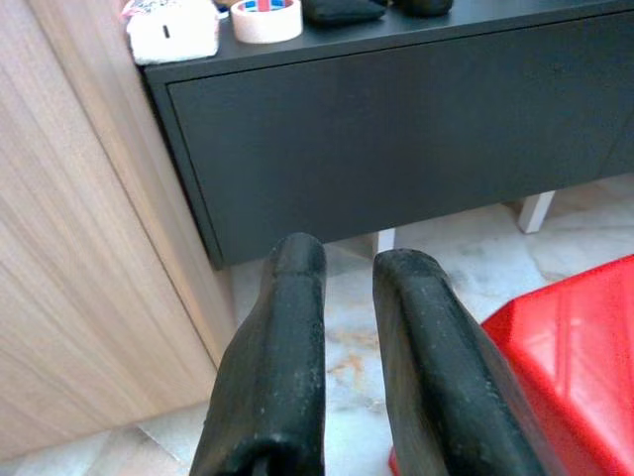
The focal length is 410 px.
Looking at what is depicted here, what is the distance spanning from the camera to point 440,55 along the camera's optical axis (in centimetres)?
53.9

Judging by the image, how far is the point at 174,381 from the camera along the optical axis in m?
0.580

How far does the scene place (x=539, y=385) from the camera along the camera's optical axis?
294mm

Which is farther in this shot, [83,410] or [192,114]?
[83,410]

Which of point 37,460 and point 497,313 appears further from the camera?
point 37,460

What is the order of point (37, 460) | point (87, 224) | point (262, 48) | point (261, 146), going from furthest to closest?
1. point (37, 460)
2. point (261, 146)
3. point (262, 48)
4. point (87, 224)

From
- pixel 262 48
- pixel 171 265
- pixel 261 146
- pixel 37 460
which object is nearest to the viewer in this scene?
pixel 171 265

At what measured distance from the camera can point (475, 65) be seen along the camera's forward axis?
563mm

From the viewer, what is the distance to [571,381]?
0.286 m

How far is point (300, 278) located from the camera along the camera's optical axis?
8.2cm

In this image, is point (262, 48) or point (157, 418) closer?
point (262, 48)

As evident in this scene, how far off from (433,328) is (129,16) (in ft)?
1.661

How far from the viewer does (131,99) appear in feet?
1.328

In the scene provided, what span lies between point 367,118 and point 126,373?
479 mm

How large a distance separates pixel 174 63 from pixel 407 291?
18.91 inches

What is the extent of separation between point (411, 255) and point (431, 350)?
0.096 ft

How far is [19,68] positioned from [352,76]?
364mm

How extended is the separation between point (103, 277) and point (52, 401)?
0.816 feet

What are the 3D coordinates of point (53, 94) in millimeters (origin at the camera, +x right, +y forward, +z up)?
(-193, 293, 105)

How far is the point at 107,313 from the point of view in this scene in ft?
1.491

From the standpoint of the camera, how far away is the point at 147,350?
517 millimetres

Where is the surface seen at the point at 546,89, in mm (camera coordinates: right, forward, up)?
(354, 624, 232)

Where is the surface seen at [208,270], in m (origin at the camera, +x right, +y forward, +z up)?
(-0.174, 0.634, -0.050)
